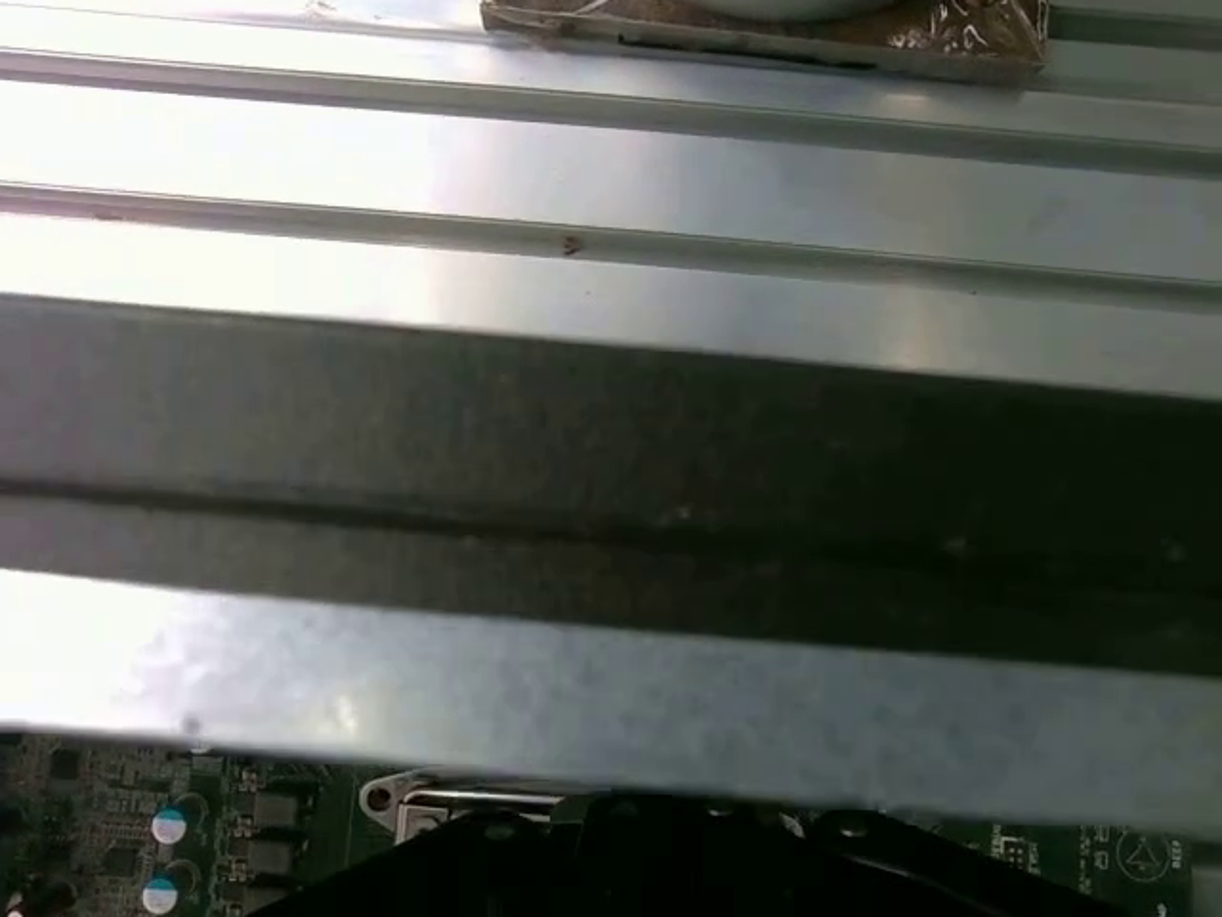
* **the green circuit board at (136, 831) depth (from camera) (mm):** 174
